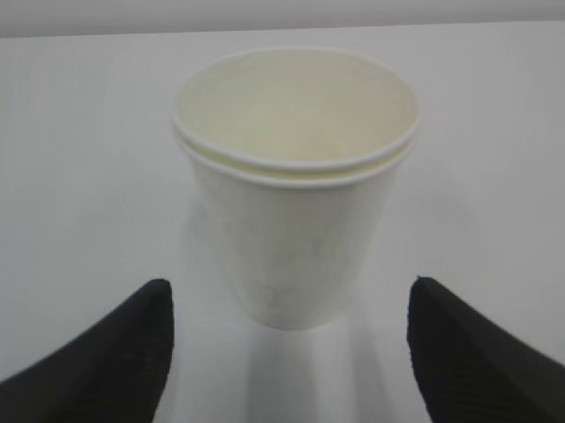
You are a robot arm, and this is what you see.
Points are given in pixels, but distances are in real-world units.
the point at (18, 268) → the point at (206, 155) length ... 13 centimetres.
estimated depth of the point at (206, 155) ... 12 centimetres.
the point at (18, 268) distance from viewpoint ... 19 centimetres.
the point at (203, 131) observed depth ... 13 centimetres.
the point at (24, 80) distance from viewpoint ... 33 centimetres.
